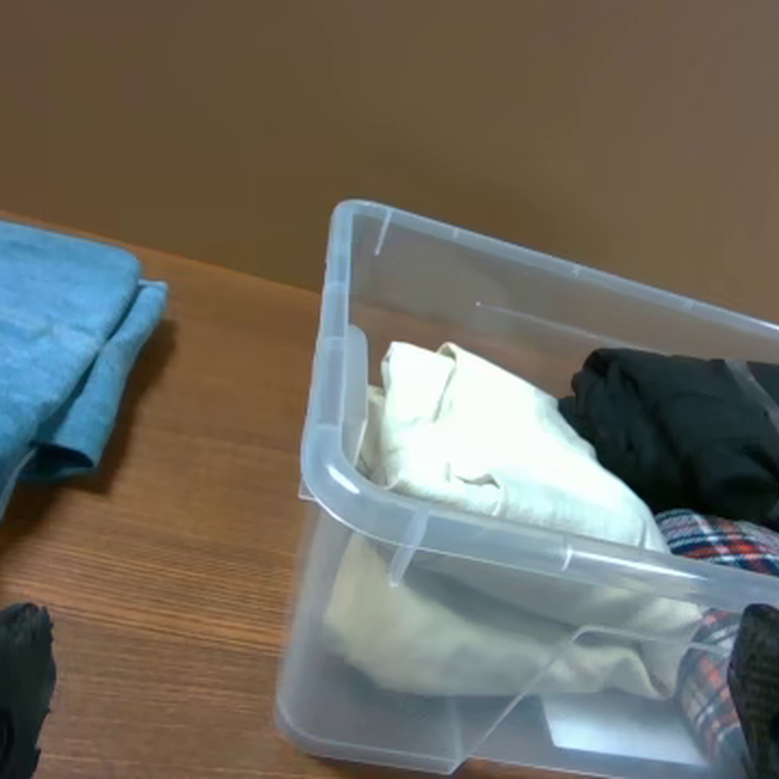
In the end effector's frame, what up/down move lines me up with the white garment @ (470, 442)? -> Down by 0.096 m.
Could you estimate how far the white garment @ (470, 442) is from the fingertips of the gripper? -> 0.241 m.
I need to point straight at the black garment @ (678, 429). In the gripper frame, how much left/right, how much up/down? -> Right by 0.143 m; down by 0.103 m.
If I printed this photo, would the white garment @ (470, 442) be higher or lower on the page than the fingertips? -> Higher.
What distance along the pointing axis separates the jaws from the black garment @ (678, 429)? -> 0.243 m.
